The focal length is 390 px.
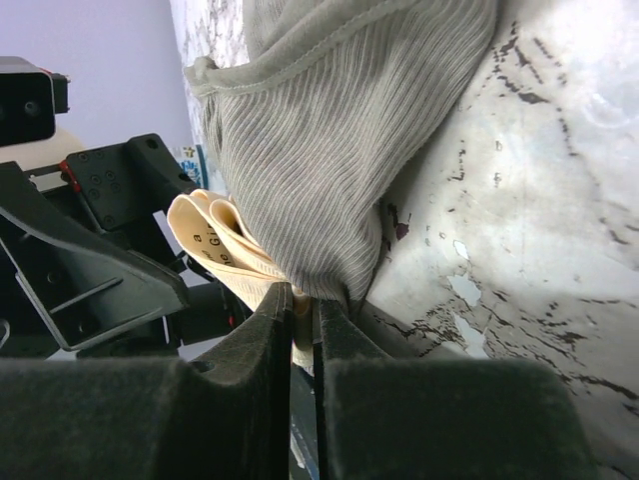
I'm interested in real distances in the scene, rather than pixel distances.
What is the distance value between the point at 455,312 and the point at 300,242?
0.157ft

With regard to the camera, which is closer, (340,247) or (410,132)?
(410,132)

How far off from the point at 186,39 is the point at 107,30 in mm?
276

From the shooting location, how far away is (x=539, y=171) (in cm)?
5.8

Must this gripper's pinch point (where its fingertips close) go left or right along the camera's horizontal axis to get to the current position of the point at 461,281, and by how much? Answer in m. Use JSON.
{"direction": "right", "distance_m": 0.034}

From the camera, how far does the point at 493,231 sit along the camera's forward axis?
0.07m

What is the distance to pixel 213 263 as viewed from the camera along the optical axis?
5.97 inches

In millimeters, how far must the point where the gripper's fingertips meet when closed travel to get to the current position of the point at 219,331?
308

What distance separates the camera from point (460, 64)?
0.07 m

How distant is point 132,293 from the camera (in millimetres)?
180

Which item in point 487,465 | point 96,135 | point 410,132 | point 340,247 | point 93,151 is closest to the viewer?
point 487,465

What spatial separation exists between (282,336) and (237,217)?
0.06m

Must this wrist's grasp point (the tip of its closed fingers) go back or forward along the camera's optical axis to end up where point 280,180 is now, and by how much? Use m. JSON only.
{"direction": "back", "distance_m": 0.042}

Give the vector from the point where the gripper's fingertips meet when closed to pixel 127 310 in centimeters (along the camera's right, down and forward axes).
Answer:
(-8.7, 1.3, 3.6)

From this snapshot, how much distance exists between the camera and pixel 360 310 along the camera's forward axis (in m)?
0.13

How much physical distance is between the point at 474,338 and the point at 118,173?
0.806 feet

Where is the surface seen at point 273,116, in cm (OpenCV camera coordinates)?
(-1.3, -3.3, 10.1)

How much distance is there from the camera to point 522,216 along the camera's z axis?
2.44 inches

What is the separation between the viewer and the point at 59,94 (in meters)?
0.24

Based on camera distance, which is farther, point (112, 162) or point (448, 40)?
point (112, 162)

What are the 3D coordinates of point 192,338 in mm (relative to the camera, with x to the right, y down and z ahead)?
(-139, 101, 414)

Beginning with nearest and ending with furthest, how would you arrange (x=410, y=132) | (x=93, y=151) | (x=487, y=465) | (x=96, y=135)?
(x=487, y=465) → (x=410, y=132) → (x=93, y=151) → (x=96, y=135)

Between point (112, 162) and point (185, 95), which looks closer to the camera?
point (112, 162)

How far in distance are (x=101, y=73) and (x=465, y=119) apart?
2.217 feet

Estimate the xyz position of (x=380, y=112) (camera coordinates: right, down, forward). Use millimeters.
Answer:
(12, -27, 81)

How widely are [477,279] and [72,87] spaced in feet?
2.27

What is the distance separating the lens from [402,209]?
0.09 metres
